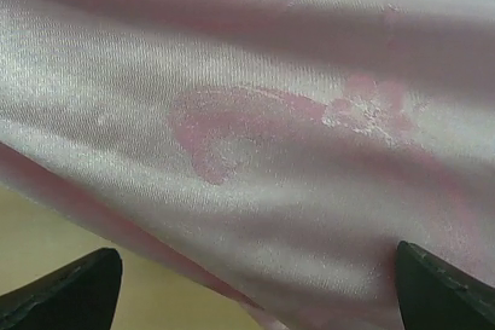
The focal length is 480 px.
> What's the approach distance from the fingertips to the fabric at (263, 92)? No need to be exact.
Approximately 3 cm
